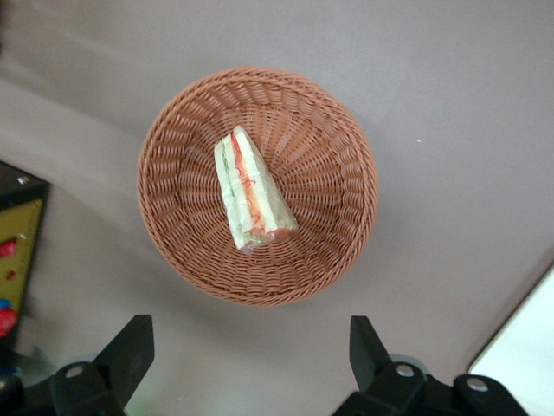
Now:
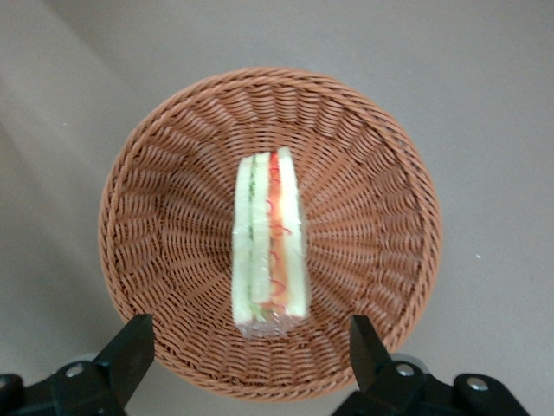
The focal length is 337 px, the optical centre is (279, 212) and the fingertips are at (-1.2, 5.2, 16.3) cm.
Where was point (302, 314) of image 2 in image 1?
[275, 228]
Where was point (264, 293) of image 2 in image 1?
[248, 224]
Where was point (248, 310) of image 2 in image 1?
[242, 238]
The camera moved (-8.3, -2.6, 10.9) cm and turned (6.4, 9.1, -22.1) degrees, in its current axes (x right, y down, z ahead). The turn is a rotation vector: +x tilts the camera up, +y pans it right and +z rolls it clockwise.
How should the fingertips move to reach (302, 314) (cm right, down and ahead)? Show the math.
Same point in image 1: (275, 228)
Lens distortion: small
Without the rotation = (275, 228) rotated by (-6.4, -9.1, 22.1) degrees = (209, 253)
Disparity in x = 209 - 302 = -93 px
Pixels from centre = 209 - 279 = -70 px
Depth = (focal length * move right - pixels from centre * move ahead) / disparity = (337 * (-8.3) - (-70) * 10.9) / (-93) = (-2797.1 - (-763)) / (-93) = -2034.1 / (-93) = 21.9 cm
Right of the camera = (x - centre x) * depth / focal length = (302 - 279) * 21.9 / 337 = 1.5 cm
Down from the camera = (y - centre y) * depth / focal length = (314 - 212) * 21.9 / 337 = 6.6 cm
From the fingertips = (right, down, depth) - fingertips = (1.5, 6.6, 21.9) - (-1.2, 5.2, 16.3) = (2.7, 1.4, 5.6) cm
Would the fingertips close on that exact spot? no
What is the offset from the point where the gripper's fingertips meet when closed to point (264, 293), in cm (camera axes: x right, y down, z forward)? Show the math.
Same point in image 1: (248, 224)
Lens distortion: small
Without the rotation = (248, 224) rotated by (-6.4, -9.1, 22.1) degrees = (184, 238)
Disparity in x = 184 - 264 = -80 px
Pixels from centre = 184 - 279 = -95 px
Depth = (focal length * move right - pixels from centre * move ahead) / disparity = (337 * (-8.3) - (-95) * 10.9) / (-80) = (-2797.1 - (-1035.5)) / (-80) = -1761.6 / (-80) = 22.0 cm
Right of the camera = (x - centre x) * depth / focal length = (264 - 279) * 22.0 / 337 = -1.0 cm
Down from the camera = (y - centre y) * depth / focal length = (293 - 212) * 22.0 / 337 = 5.3 cm
From the fingertips = (right, down, depth) - fingertips = (-1.0, 5.3, 22.0) - (-1.2, 5.2, 16.3) = (0.2, 0.1, 5.7) cm
Would the fingertips close on that exact spot? no
